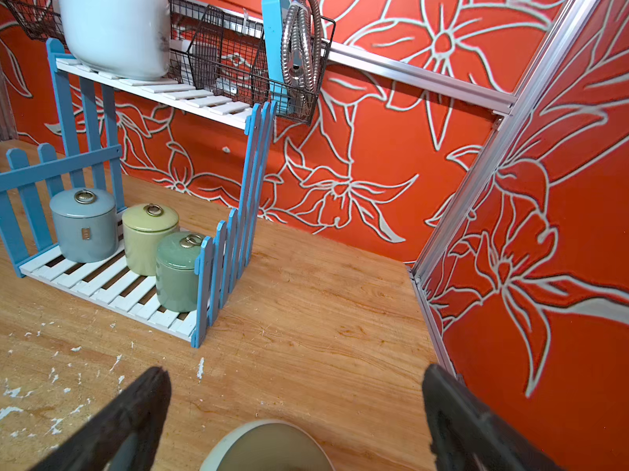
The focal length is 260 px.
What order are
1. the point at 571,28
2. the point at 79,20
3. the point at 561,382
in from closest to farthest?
the point at 79,20, the point at 561,382, the point at 571,28

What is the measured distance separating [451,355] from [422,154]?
407mm

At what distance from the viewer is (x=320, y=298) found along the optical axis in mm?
523

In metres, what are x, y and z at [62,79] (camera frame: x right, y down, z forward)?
(-0.349, -0.201, 0.332)

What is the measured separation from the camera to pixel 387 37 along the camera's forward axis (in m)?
0.524

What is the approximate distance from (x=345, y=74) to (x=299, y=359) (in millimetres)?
524

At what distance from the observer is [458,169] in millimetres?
631

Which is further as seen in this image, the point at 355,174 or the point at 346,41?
the point at 355,174

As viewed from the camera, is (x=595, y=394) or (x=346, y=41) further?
(x=346, y=41)

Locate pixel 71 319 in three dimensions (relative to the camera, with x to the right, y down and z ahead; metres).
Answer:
(-0.333, 0.108, 0.337)

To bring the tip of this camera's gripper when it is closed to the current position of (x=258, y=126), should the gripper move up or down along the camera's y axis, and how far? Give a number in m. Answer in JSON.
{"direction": "up", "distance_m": 0.185}

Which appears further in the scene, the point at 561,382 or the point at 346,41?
the point at 346,41

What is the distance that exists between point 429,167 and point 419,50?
0.225m

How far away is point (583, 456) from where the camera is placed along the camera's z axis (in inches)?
12.74

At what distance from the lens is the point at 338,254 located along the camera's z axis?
2.193ft

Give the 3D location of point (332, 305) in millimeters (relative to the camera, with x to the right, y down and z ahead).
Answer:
(32, 125, 518)

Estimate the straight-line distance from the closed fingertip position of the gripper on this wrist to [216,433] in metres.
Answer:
0.274

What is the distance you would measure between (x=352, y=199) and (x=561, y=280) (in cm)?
40.7

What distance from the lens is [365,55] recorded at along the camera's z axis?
521 millimetres

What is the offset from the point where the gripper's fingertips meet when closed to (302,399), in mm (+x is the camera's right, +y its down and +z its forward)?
(-10, 155, 260)

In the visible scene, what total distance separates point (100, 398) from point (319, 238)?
514 millimetres

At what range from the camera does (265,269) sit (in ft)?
1.767

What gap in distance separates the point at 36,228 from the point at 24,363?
0.620 ft

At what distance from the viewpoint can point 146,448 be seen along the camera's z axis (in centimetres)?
8.0

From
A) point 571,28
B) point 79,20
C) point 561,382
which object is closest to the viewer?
point 79,20

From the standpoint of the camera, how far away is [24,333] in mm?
304

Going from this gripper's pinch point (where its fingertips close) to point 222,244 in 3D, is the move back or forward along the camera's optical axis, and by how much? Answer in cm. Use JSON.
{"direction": "forward", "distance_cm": 24.1}
